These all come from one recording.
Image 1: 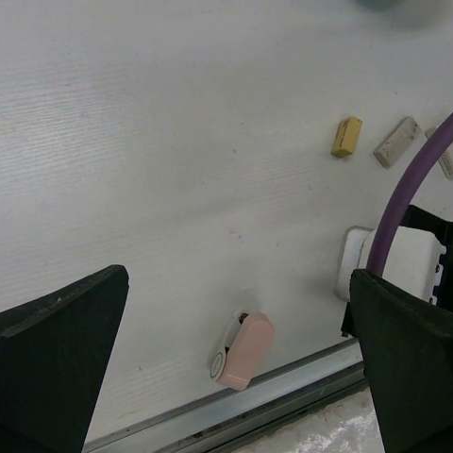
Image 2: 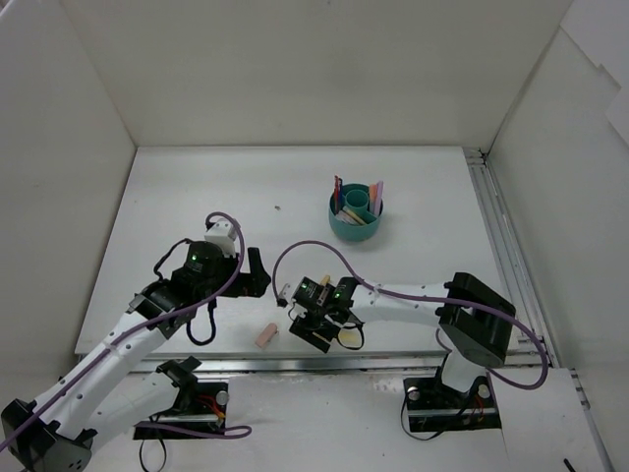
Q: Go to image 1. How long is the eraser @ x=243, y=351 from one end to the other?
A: 6.2 centimetres
